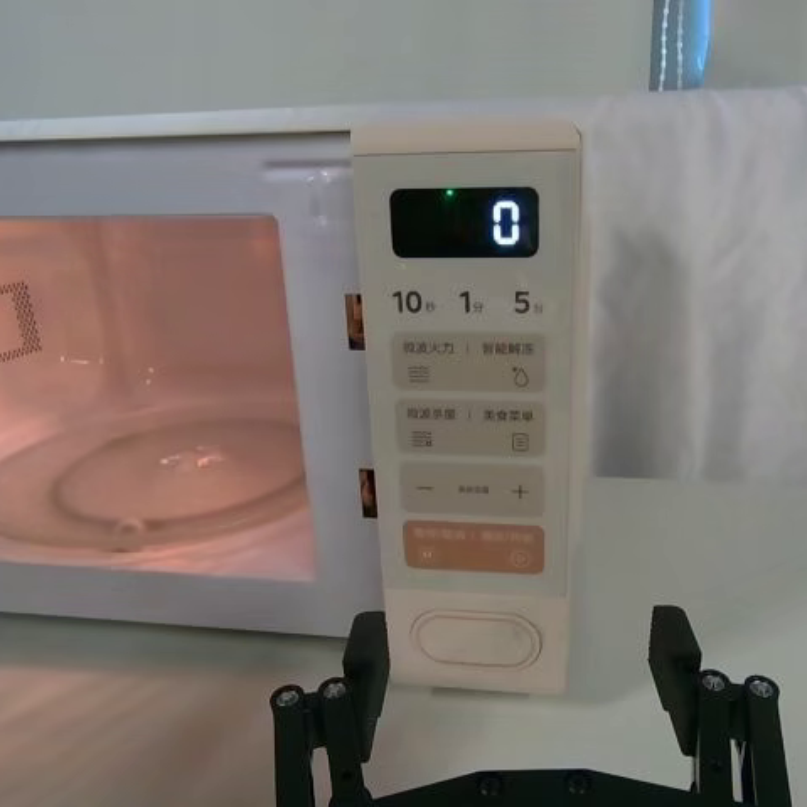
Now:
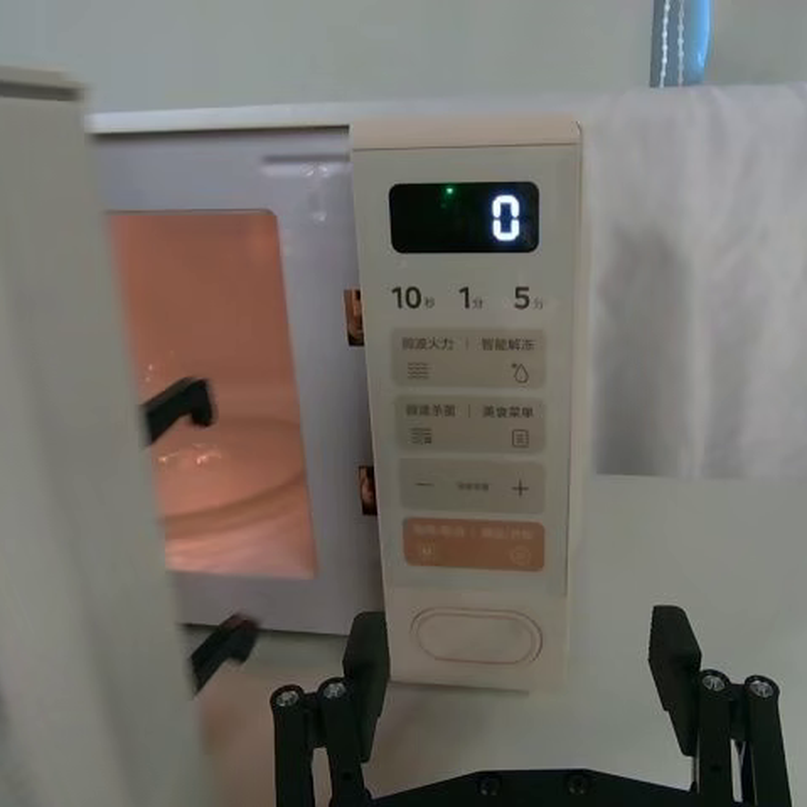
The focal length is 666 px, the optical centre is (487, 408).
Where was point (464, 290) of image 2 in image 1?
[464, 294]
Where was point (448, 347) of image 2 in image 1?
[449, 351]
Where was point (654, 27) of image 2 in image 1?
[653, 30]
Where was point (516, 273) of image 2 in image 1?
[516, 278]
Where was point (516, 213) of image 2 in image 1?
[516, 218]
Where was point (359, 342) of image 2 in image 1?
[360, 346]
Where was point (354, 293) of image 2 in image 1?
[355, 298]
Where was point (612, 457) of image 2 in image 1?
[611, 460]
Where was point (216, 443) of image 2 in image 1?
[217, 446]
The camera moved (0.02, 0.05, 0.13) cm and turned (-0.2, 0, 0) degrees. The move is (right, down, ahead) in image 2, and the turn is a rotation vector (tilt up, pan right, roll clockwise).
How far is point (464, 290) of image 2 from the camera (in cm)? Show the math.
In image 1: (464, 294)
Lens distortion: small
With the camera's turn undone = (464, 294) rotated by (0.2, 0, 0) degrees = (464, 292)
Shift in y = 292 - 290 = 2 px, too small to triangulate
Depth by eye ≈ 24.4 cm
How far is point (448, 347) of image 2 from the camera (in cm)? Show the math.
In image 1: (449, 351)
Lens distortion: small
With the camera's turn undone = (449, 351) rotated by (0.2, 0, 0) degrees = (449, 349)
Shift in y = 349 - 347 = 2 px, too small to triangulate
Depth by eye ≈ 25.2 cm
